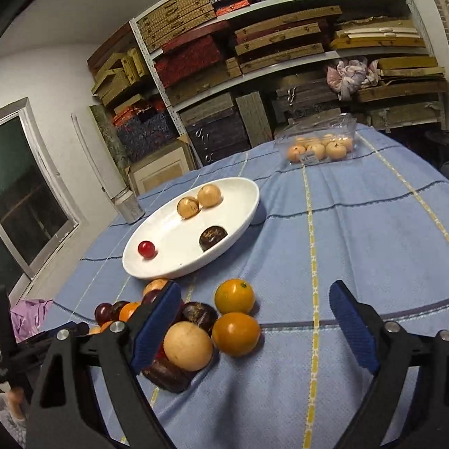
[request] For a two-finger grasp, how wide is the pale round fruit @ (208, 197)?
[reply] Around 4.5 cm, I'd say.
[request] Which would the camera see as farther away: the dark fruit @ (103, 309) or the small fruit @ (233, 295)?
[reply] Probably the dark fruit.
